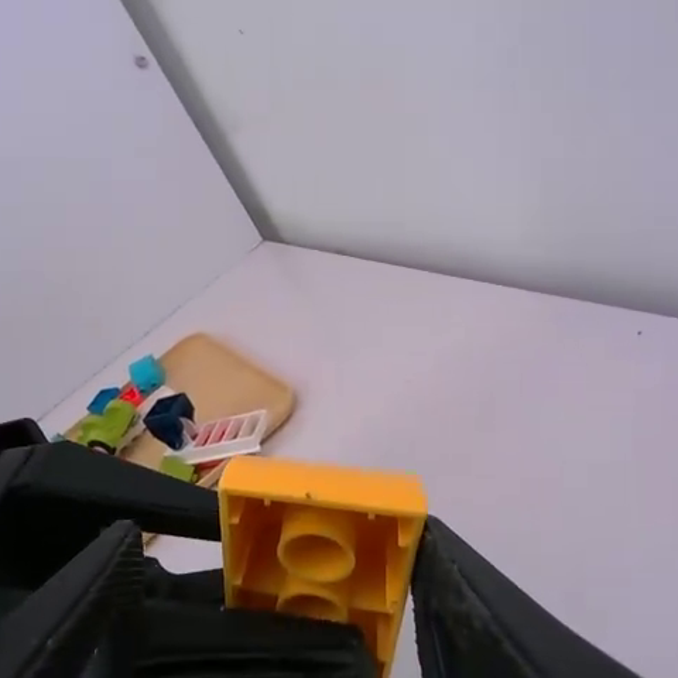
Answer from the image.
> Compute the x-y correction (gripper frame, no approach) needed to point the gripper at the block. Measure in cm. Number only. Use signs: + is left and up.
-0.8, 0.8
